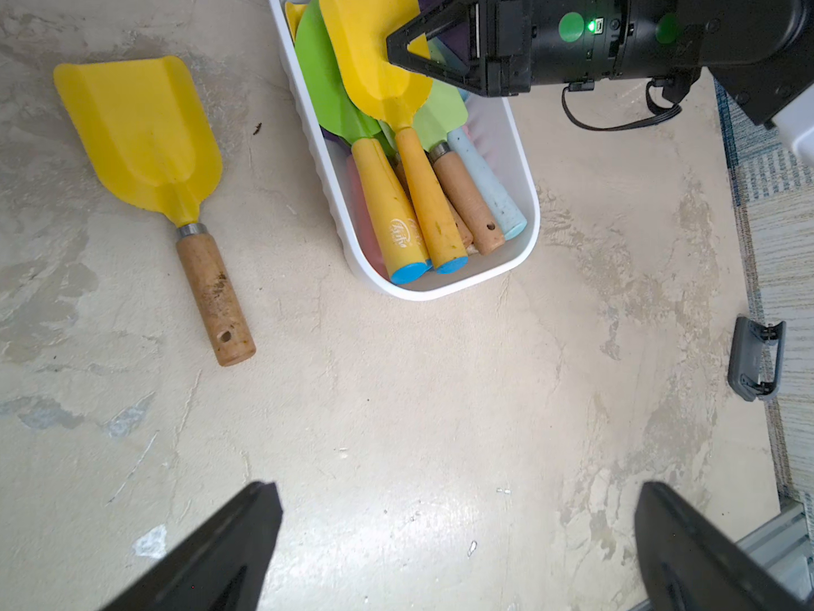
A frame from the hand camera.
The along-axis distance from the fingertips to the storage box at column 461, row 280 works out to 18.4 cm.
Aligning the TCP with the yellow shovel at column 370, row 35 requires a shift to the left.
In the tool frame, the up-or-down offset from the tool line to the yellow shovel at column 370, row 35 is 11.6 cm up.
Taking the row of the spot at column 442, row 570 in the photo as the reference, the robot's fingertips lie above it.
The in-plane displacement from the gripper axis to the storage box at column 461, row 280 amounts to 0.2 cm right and 3.2 cm down.
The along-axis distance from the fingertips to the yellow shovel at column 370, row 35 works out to 24.7 cm.
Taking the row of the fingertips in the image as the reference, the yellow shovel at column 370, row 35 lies above it.
